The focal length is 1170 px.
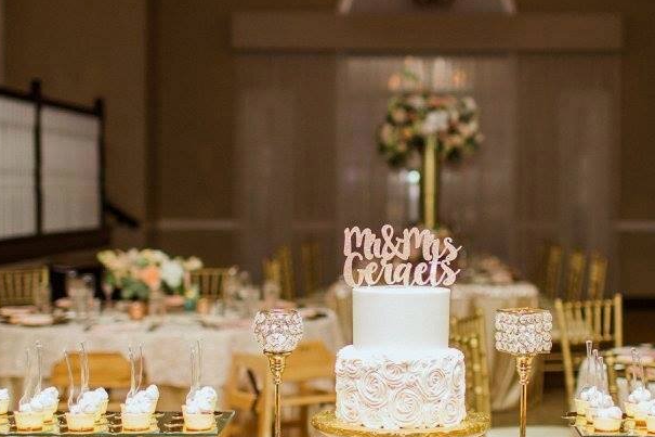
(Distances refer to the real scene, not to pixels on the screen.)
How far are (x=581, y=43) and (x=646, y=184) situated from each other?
5.25ft

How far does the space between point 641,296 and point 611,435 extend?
31.2 ft

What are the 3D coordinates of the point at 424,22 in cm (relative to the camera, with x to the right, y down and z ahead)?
(98, -197, 1179)

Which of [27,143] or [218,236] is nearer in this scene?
[27,143]

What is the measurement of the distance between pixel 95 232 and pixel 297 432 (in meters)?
4.94

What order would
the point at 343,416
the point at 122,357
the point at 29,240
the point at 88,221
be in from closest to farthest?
the point at 343,416 → the point at 122,357 → the point at 29,240 → the point at 88,221

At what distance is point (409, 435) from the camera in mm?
2667

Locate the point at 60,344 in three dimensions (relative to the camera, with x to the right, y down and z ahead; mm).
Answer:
(-1261, 595, 5634)

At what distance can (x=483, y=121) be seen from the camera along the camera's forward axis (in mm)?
12046

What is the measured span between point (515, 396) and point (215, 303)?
2699 millimetres

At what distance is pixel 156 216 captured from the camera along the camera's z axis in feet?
40.2

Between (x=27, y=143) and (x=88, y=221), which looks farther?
(x=88, y=221)

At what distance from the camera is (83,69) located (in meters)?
11.7

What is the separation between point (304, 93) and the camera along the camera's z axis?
12.2 m

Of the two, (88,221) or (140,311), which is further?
(88,221)

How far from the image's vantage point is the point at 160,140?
12263 millimetres

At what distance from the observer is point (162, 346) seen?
5.69 meters

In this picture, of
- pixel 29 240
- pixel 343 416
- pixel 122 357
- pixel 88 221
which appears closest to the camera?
pixel 343 416

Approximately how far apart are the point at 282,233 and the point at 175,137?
148 cm

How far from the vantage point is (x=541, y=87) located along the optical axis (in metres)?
11.9

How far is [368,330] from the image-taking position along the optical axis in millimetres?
2829

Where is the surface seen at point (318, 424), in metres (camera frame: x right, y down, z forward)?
(-0.02, 0.49, 2.77)

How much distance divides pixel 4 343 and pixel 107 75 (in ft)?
20.5
